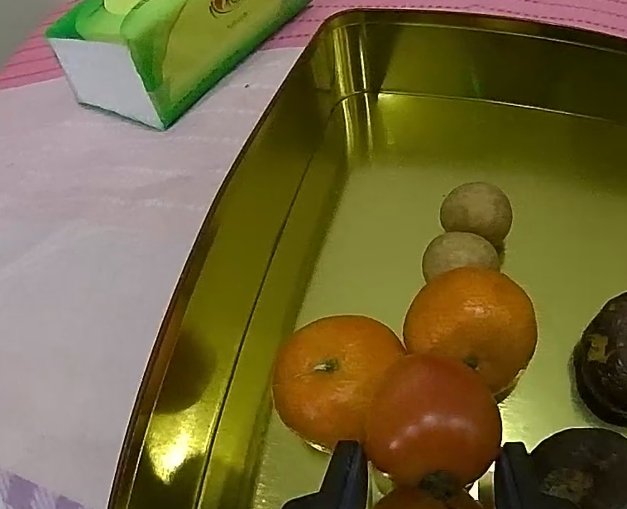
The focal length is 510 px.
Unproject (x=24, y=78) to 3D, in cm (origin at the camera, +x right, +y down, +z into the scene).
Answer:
(-25.0, -15.2, 36.4)

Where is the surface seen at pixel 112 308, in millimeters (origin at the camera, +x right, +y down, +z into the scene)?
(-85, 20, 203)

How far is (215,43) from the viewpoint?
0.850 ft

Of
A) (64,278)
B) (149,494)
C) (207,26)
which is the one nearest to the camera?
(149,494)

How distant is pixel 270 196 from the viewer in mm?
183

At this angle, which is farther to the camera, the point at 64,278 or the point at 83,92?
the point at 83,92

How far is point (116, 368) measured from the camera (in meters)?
0.186

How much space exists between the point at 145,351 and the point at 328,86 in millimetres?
132

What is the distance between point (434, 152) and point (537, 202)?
0.049 metres

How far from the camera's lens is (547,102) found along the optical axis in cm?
21.0

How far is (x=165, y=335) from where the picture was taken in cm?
13.1

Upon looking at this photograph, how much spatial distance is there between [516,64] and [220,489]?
202 millimetres

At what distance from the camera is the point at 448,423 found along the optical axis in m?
0.100

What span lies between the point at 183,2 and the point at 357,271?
0.538ft

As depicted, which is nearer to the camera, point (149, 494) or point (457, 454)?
point (457, 454)

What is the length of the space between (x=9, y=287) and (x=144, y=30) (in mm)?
138

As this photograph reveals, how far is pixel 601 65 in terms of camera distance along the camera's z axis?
0.181m

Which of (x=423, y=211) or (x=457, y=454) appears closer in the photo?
(x=457, y=454)

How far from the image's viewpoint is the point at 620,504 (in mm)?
96

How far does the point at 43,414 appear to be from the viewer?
183 mm

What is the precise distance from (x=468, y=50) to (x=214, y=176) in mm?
124

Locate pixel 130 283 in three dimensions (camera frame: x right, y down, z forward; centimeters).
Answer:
(-7.8, 1.0, 20.7)

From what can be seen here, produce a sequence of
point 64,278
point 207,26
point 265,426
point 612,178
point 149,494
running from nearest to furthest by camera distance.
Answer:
1. point 149,494
2. point 265,426
3. point 612,178
4. point 64,278
5. point 207,26
